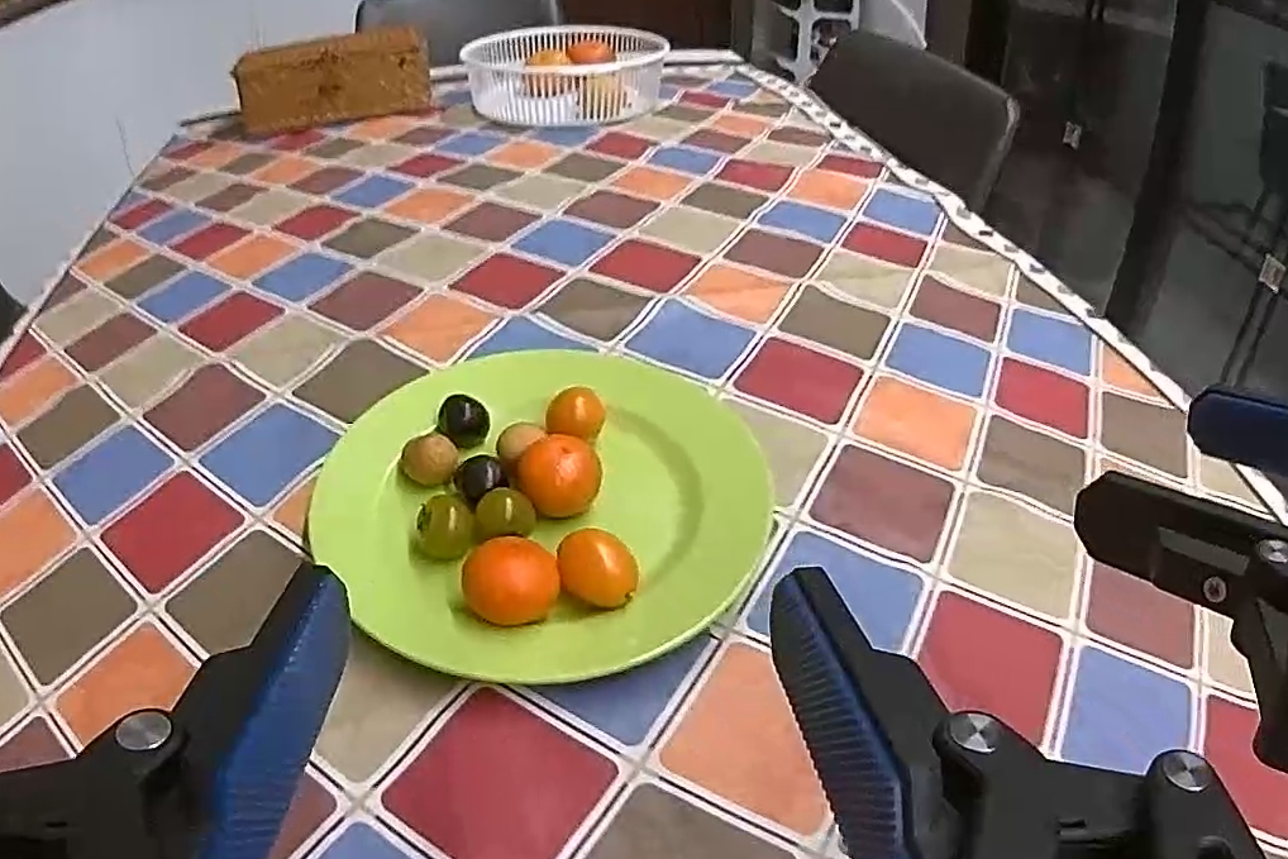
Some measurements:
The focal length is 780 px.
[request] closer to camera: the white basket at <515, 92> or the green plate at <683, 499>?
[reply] The green plate is the nearer one.
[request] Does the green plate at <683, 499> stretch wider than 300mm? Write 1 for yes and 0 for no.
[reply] 0
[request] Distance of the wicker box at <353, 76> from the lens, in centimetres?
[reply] Estimated at 91.4cm.
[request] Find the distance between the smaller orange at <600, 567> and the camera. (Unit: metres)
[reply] Its depth is about 0.313m.
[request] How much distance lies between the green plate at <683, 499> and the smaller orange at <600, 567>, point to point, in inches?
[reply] The distance is about 3.1in.
